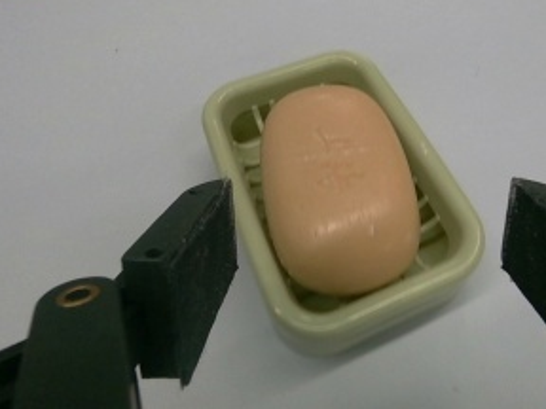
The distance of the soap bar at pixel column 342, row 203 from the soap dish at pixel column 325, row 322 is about 0.040 metres.
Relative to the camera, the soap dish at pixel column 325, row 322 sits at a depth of 0.134 metres.
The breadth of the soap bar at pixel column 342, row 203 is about 0.054 metres.
